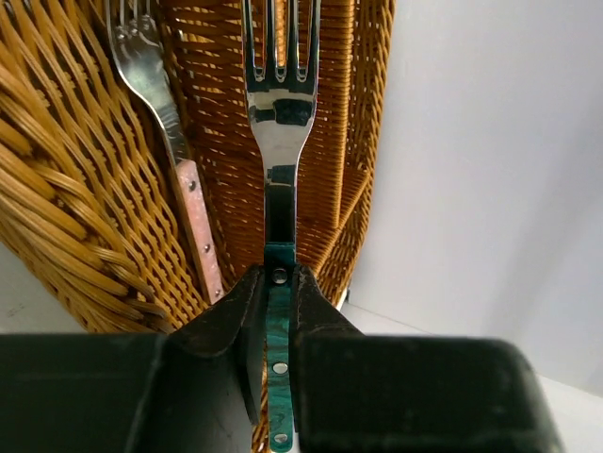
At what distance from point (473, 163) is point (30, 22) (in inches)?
22.96

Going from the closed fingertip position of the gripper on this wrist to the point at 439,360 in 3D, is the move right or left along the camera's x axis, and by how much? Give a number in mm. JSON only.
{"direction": "right", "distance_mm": 21}

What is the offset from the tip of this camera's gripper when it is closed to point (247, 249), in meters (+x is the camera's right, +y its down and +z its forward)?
(-0.025, -0.004, 0.091)

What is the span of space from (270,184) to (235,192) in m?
0.087

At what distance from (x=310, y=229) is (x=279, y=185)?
19.9 centimetres

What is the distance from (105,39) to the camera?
12.9cm

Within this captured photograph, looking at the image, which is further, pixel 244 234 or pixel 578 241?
pixel 578 241

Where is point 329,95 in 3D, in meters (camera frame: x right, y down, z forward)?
(0.022, -0.086, 0.237)

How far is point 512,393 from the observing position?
0.099ft

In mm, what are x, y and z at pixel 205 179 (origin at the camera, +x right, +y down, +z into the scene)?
(-49, -28, 207)

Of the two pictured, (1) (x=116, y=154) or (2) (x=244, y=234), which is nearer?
(1) (x=116, y=154)

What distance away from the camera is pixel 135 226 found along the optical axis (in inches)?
6.72

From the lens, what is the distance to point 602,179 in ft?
1.644

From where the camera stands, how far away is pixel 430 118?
548mm

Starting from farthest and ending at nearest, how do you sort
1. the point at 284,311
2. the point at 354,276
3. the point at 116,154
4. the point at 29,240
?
the point at 354,276 → the point at 116,154 → the point at 284,311 → the point at 29,240

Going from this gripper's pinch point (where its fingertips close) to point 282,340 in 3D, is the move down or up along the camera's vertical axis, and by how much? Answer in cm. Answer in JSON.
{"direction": "down", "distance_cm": 2.0}

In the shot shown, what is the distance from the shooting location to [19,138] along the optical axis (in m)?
0.066

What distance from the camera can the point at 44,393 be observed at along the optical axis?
38mm

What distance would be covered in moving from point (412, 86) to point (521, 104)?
14.3 cm

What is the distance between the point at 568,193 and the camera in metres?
0.534

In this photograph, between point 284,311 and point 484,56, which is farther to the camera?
point 484,56

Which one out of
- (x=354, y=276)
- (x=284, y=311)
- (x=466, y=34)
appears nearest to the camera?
(x=284, y=311)

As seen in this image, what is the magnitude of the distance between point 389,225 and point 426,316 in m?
0.299

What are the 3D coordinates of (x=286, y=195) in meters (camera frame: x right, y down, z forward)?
(-0.002, -0.011, 0.122)

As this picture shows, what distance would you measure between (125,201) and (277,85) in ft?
0.290

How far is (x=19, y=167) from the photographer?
0.216ft

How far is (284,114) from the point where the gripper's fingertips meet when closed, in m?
0.063
